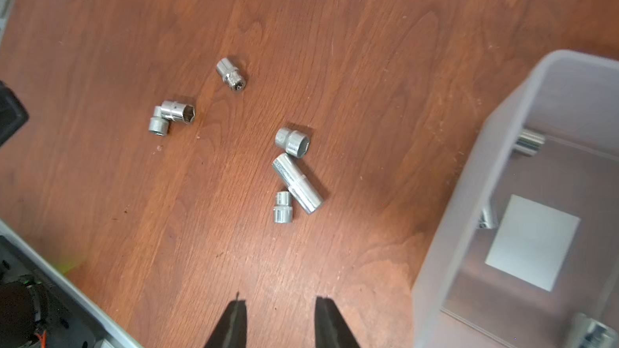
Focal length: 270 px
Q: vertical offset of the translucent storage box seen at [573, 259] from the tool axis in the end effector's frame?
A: Down 31 millimetres.
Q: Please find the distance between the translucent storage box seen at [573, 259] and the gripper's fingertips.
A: About 186 millimetres.
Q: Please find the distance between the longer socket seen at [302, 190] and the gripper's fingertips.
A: About 114 millimetres.
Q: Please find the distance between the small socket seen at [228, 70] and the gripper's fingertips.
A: About 195 millimetres.
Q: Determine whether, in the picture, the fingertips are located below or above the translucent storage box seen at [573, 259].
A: Below.
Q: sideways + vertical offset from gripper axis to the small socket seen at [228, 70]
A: Left 50 millimetres; up 54 millimetres.
